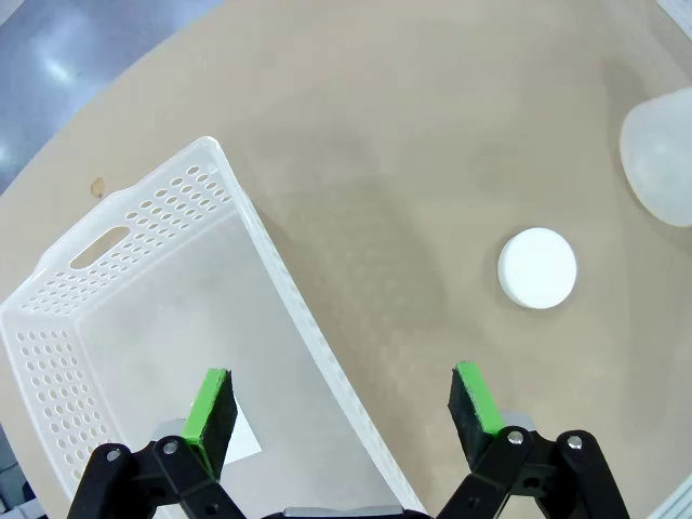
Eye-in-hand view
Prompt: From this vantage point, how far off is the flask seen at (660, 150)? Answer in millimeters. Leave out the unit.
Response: 241

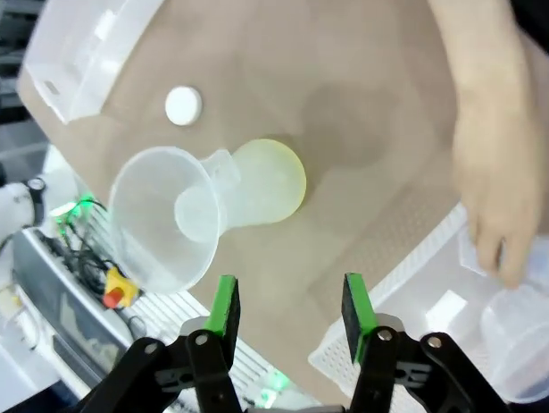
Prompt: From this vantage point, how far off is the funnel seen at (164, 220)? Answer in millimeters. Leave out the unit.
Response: 252

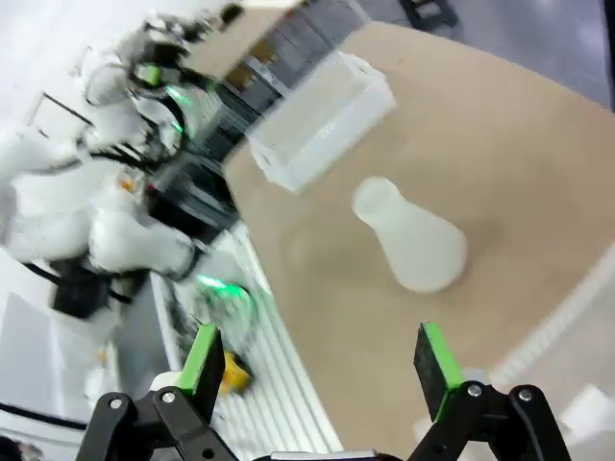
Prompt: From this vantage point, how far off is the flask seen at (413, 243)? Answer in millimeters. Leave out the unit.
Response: 358

